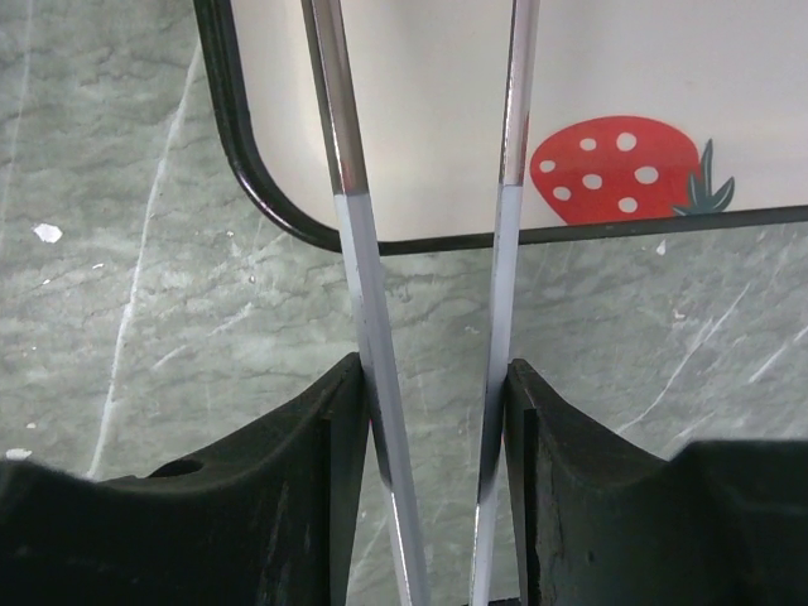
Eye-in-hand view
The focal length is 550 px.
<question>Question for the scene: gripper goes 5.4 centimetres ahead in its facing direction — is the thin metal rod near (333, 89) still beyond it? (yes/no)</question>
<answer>no</answer>
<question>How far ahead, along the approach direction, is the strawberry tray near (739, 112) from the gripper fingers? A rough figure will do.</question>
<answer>around 10 centimetres</answer>
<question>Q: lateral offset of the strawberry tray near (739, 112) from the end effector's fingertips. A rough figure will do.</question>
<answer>right: 11 centimetres</answer>
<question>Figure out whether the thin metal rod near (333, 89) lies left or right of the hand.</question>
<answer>left</answer>
